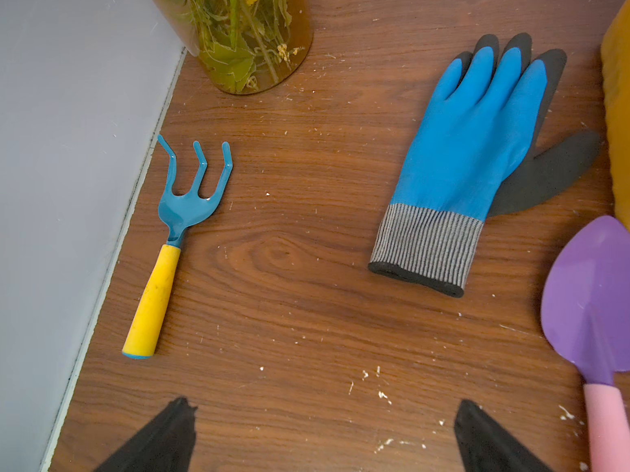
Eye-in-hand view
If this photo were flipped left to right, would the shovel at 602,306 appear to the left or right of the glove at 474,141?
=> left
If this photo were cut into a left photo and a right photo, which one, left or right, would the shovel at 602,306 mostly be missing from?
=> left
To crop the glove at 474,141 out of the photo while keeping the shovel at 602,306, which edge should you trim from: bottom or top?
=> top
